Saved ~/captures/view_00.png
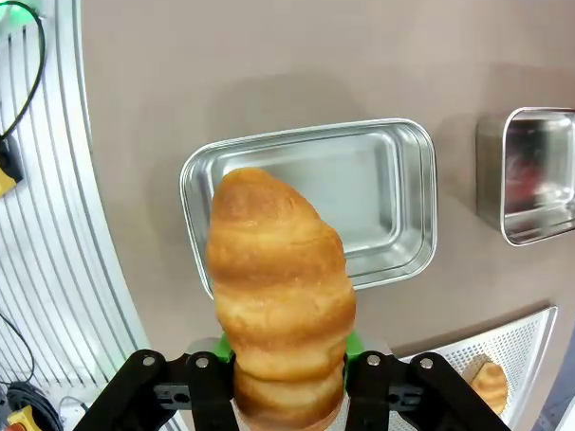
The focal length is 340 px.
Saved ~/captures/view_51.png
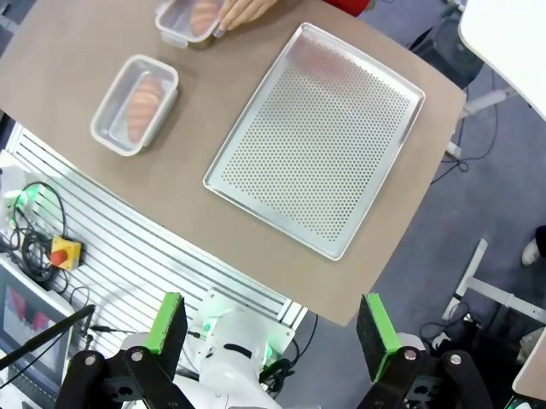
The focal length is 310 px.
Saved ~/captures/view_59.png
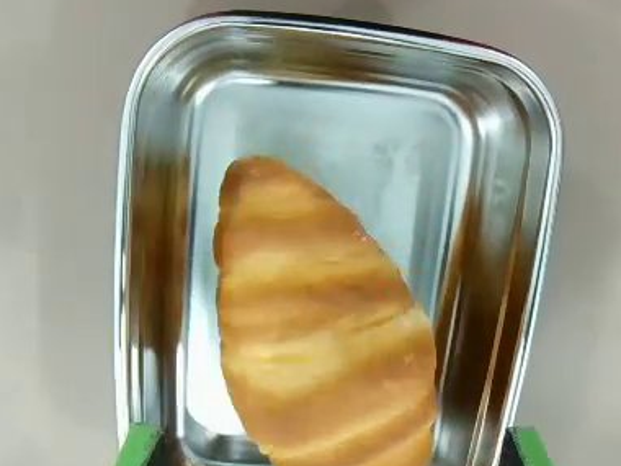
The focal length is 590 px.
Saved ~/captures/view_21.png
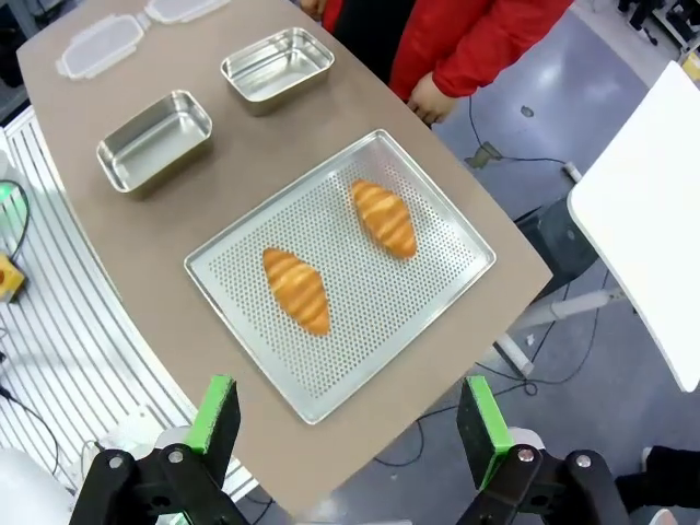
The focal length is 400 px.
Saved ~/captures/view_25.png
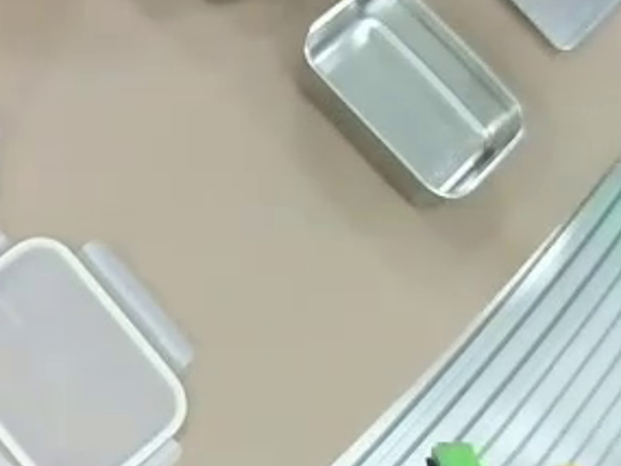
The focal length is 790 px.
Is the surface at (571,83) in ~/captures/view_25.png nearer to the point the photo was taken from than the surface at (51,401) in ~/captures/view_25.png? no
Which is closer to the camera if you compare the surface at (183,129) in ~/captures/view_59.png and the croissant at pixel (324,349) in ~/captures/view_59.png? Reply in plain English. The croissant at pixel (324,349) in ~/captures/view_59.png, by the look of it.
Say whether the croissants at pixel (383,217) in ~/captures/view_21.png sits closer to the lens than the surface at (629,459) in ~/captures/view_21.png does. yes
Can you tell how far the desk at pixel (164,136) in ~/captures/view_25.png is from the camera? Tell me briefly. 63 cm.
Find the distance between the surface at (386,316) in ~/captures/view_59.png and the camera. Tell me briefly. About 18 cm.
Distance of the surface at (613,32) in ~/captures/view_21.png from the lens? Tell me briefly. 237 cm, roughly.
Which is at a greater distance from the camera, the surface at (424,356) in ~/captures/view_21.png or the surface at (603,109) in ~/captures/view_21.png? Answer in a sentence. The farther one is the surface at (603,109) in ~/captures/view_21.png.
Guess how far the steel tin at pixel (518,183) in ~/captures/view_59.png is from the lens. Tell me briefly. 18 cm from the camera.
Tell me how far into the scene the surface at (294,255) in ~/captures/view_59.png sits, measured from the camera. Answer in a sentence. It's 18 cm away.
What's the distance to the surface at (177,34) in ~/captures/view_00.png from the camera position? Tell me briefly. Approximately 25 cm.
